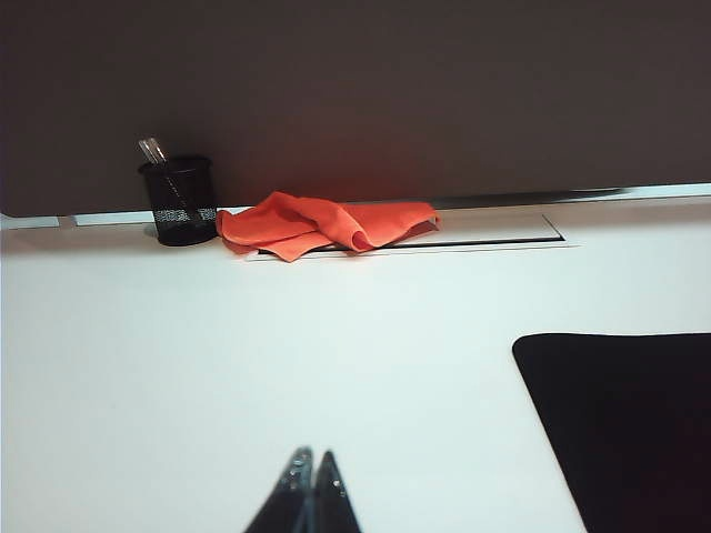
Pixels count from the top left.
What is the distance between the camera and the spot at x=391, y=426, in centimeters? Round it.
34cm
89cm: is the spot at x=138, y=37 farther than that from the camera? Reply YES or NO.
NO
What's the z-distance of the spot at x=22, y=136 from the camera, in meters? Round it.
0.68m
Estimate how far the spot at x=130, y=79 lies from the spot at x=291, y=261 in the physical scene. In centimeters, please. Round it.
31cm
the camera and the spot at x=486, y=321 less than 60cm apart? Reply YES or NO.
YES
